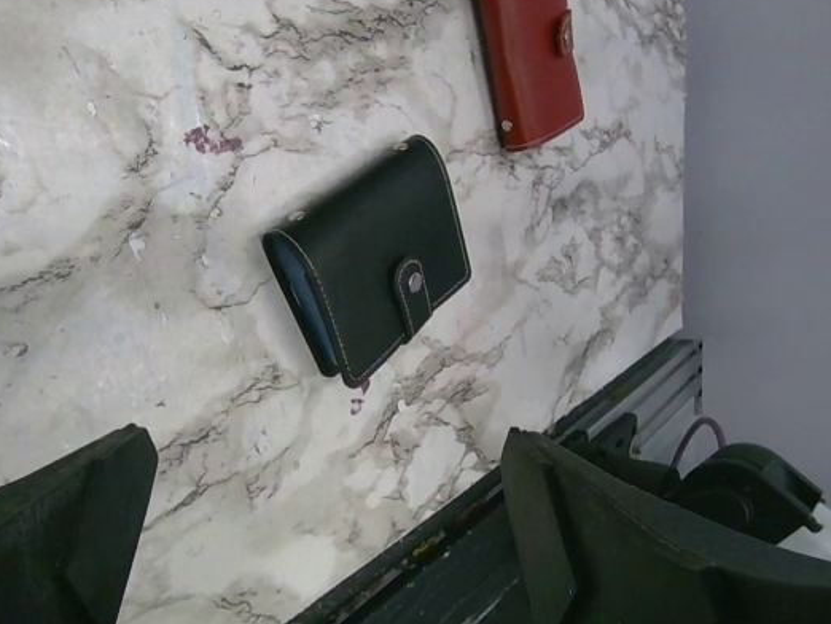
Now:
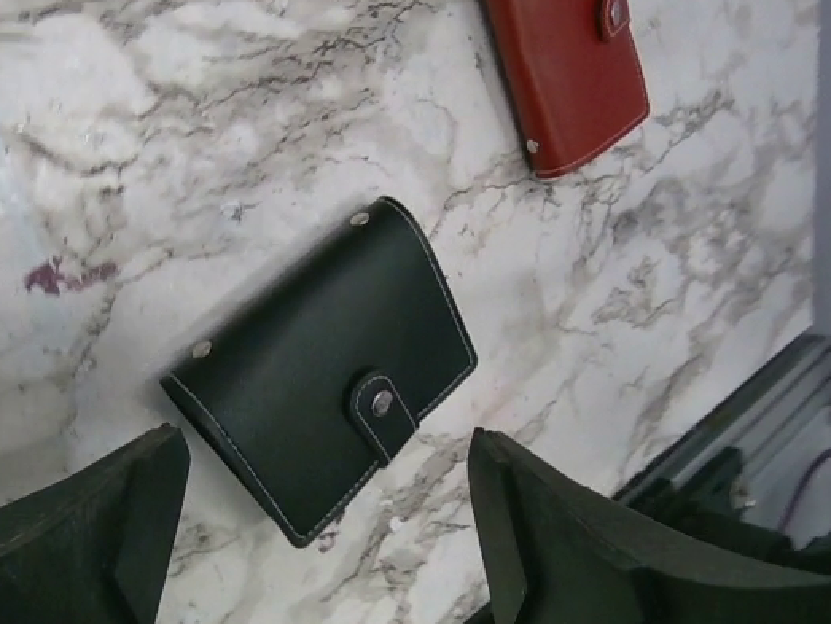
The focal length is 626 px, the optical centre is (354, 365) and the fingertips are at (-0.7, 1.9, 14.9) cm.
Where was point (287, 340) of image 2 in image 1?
[355, 219]
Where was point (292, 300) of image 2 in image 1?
[357, 193]
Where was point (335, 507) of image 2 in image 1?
[375, 362]
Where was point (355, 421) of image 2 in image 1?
[396, 292]
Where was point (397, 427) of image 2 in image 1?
[420, 308]
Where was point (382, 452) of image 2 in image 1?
[409, 326]
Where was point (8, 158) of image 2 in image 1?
[185, 43]
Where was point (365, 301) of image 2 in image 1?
[405, 205]
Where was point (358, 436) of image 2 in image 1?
[395, 307]
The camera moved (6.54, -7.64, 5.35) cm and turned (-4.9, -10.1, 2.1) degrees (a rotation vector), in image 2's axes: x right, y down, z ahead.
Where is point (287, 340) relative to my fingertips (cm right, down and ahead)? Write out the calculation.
Same point in image 1: (355, 219)
Lens distortion: small
With the camera's turn undone = (355, 219) rotated by (4.9, 10.1, -2.1) degrees = (461, 156)
Parallax in y = 156 - 340 = -184 px
Pixels from centre = 156 - 365 = -209 px
Depth = (focal length * move down - pixels from centre * move ahead) / parallax = (626 * (-7.64) - (-209) * 5.35) / (-184) = (-4782.64 - (-1118.15)) / (-184) = -3664.49 / (-184) = 19.9 cm
Right of the camera = (x - centre x) * depth / focal length = (287 - 354) * 19.9 / 626 = -2.1 cm
Down from the camera = (y - centre y) * depth / focal length = (340 - 365) * 19.9 / 626 = -0.8 cm
Offset = (right, down, depth) - fingertips = (-2.1, -0.8, 19.9) - (-0.7, 1.9, 14.9) = (-1.4, -2.7, 5.0) cm
Between the fingers? no
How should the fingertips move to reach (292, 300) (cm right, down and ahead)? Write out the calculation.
Same point in image 1: (357, 193)
Lens distortion: small
With the camera's turn undone = (357, 193) rotated by (4.9, 10.1, -2.1) degrees = (463, 128)
Parallax in y = 128 - 300 = -172 px
Pixels from centre = 128 - 365 = -237 px
Depth = (focal length * move down - pixels from centre * move ahead) / parallax = (626 * (-7.64) - (-237) * 5.35) / (-172) = (-4782.64 - (-1267.95)) / (-172) = -3514.69 / (-172) = 20.4 cm
Right of the camera = (x - centre x) * depth / focal length = (292 - 354) * 20.4 / 626 = -2.0 cm
Down from the camera = (y - centre y) * depth / focal length = (300 - 365) * 20.4 / 626 = -2.1 cm
Offset = (right, down, depth) - fingertips = (-2.0, -2.1, 20.4) - (-0.7, 1.9, 14.9) = (-1.3, -4.0, 5.5) cm
Between the fingers? no
